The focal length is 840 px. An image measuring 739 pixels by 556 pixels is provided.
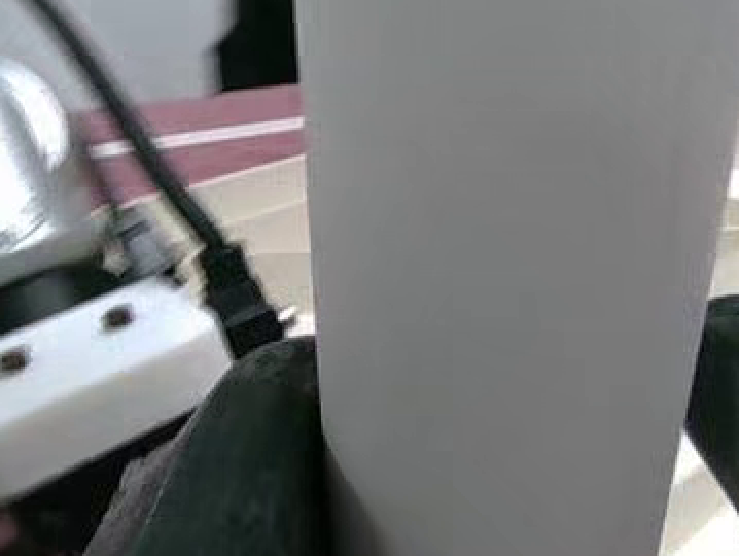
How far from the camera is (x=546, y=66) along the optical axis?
0.059 m

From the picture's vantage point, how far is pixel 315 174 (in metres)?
0.072

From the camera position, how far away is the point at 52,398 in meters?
0.152

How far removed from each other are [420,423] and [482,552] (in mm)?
13

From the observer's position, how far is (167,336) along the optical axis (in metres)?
0.164

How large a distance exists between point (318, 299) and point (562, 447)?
25 mm

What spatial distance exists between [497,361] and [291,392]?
2.1cm

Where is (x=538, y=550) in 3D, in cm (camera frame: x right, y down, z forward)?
(1.5, 2.4, 7.1)

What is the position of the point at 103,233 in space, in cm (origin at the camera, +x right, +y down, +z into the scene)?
(-7.0, -1.2, 22.9)

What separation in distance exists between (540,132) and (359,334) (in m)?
0.023

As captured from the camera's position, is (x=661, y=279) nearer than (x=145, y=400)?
Yes

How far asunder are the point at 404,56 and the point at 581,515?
0.042 metres

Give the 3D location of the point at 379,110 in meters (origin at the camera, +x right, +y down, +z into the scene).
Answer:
(0.001, -0.013, 0.065)

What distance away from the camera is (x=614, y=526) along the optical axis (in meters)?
0.073

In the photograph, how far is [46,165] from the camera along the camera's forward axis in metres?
0.227

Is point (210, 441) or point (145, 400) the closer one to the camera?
point (210, 441)

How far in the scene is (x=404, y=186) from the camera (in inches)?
2.56

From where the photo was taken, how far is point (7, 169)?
219 millimetres

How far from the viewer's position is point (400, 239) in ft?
0.218

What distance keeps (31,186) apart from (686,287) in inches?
7.46
